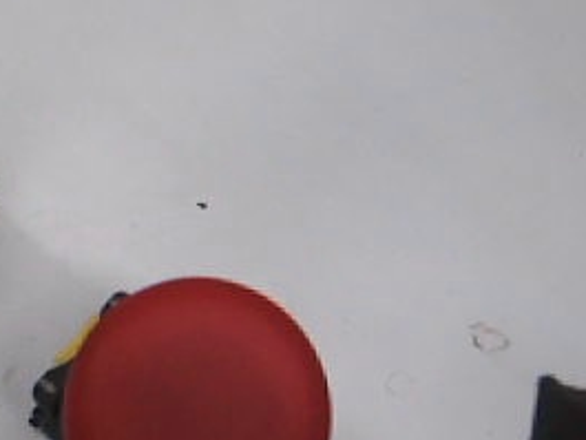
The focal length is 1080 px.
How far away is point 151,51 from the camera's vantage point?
243 millimetres

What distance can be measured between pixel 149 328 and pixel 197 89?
0.10 m

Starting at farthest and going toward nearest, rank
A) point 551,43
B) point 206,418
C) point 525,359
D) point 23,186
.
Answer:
point 551,43 > point 525,359 > point 23,186 > point 206,418

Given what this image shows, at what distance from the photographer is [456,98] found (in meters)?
0.26

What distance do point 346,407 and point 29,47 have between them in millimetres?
105

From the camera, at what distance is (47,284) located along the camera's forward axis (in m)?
0.23

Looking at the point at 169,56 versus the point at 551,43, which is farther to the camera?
the point at 551,43

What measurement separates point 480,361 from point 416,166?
0.05 m

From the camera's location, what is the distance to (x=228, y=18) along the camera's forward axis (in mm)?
250

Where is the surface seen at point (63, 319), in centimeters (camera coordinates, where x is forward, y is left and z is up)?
(22.4, 4.8, -2.1)

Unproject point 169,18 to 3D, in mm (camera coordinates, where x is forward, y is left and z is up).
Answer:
(246, 28, 46)

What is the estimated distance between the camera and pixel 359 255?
24.5 centimetres

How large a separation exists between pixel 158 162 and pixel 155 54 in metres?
0.03

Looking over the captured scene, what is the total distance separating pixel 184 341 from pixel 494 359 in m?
0.11

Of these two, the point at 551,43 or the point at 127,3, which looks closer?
the point at 127,3

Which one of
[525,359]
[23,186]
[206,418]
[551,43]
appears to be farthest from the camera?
[551,43]

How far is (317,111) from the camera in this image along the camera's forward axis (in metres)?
0.25

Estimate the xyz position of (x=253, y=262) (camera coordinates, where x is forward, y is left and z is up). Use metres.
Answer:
(0.238, 0.009, -0.009)

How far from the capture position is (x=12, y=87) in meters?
0.23

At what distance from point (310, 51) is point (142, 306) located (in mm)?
113

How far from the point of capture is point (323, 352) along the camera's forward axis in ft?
0.78

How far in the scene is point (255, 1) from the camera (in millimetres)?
252

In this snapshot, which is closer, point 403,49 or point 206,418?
point 206,418
